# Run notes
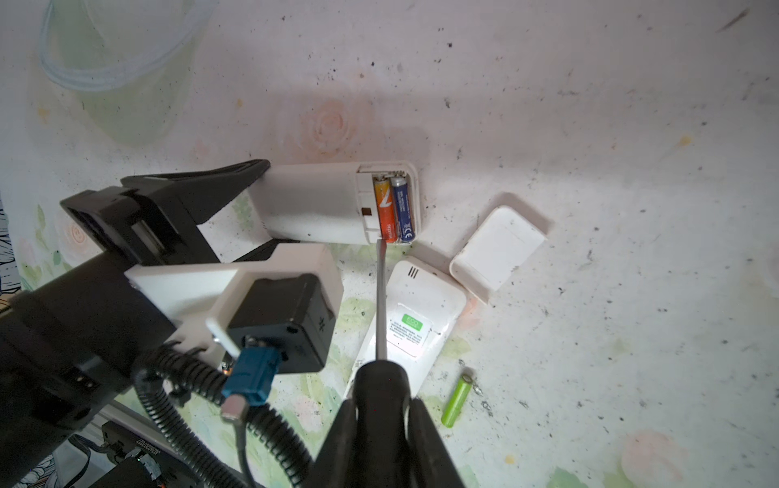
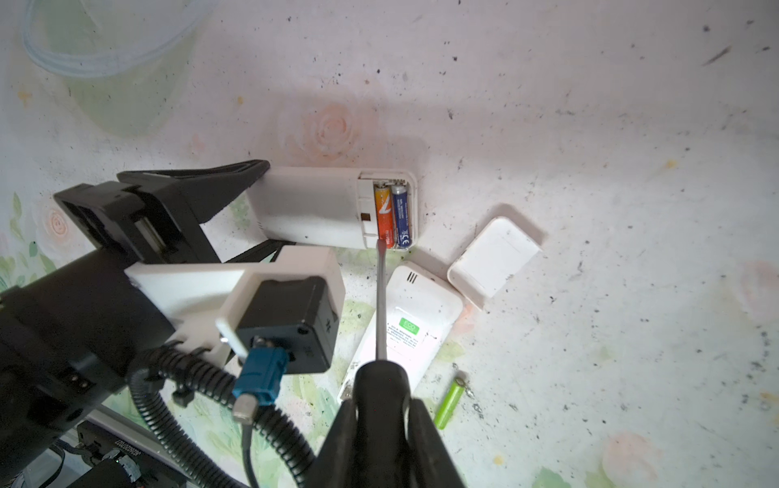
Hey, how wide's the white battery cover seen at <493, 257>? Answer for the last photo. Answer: approx. 35mm
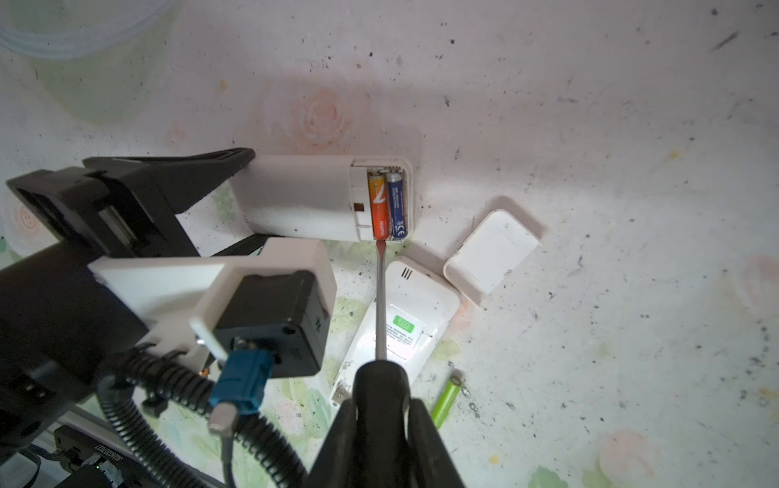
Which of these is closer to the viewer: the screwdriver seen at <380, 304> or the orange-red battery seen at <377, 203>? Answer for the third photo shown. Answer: the screwdriver
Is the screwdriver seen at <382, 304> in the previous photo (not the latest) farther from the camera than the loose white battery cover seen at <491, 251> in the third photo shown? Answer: no
